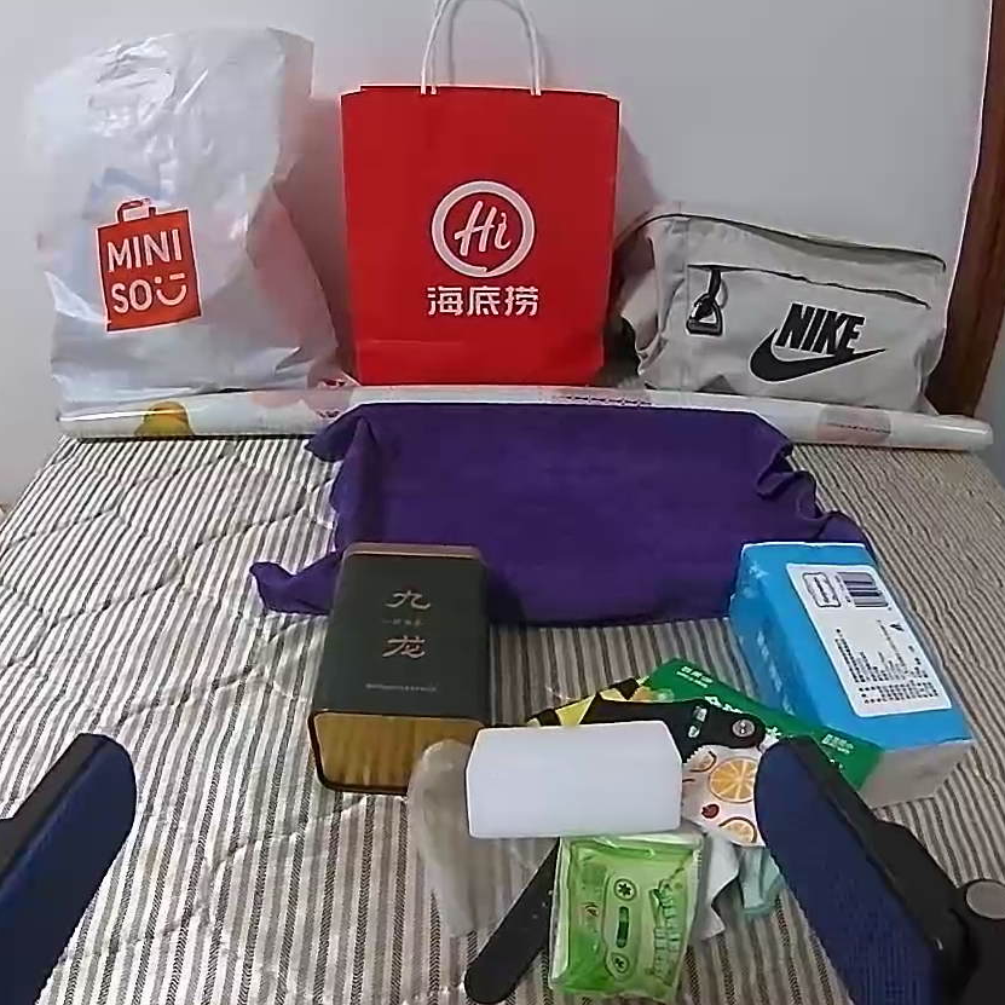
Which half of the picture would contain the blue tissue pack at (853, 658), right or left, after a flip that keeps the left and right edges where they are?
right
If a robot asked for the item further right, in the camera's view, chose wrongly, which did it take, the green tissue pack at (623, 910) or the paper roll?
the green tissue pack
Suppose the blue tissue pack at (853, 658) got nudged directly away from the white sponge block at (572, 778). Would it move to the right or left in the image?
right
